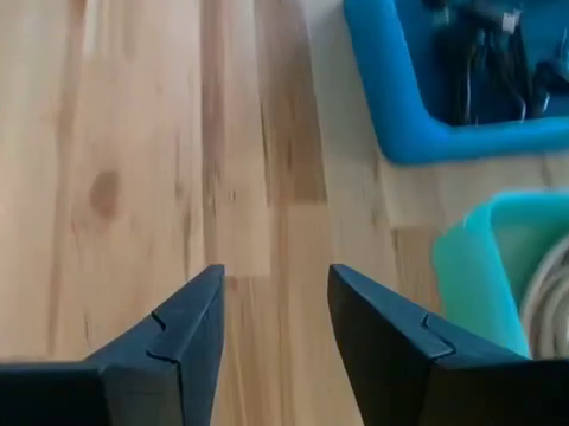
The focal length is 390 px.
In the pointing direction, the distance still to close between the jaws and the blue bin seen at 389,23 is 18.5 cm.
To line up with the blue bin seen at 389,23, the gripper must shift right.
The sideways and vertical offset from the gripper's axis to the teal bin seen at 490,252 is 12.3 cm to the right and 3.8 cm down.
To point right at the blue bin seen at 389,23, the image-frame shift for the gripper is up.
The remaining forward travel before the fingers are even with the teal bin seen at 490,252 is 9.3 cm.
